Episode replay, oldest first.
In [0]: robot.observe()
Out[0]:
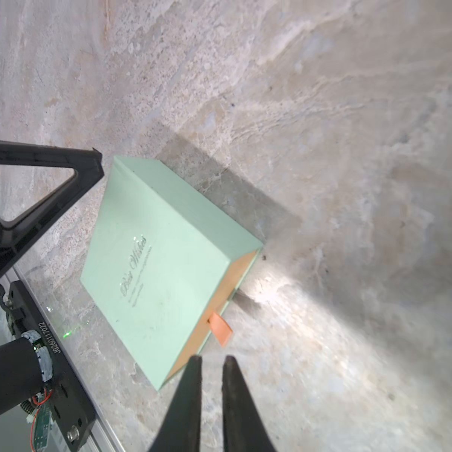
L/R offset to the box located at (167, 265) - Left 1.0 inches
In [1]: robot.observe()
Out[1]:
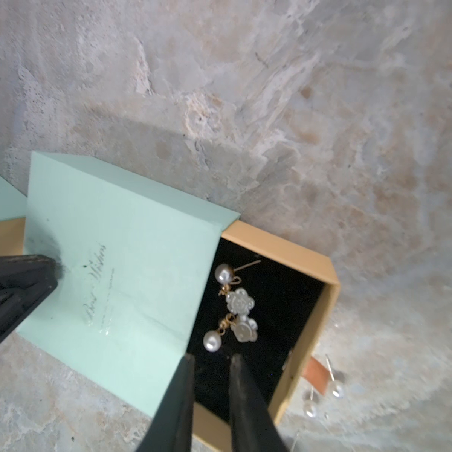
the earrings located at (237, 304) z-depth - 4.3 inches
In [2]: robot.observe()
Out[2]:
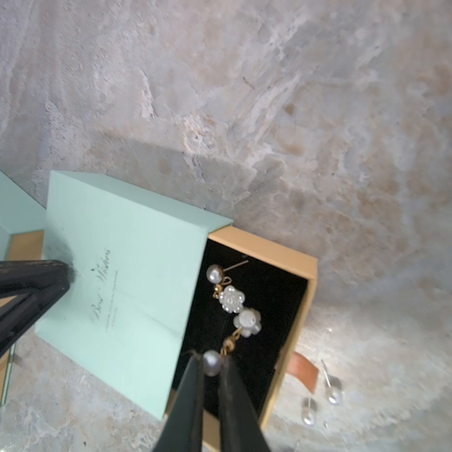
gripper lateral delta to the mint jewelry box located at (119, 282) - Left 1.9 inches
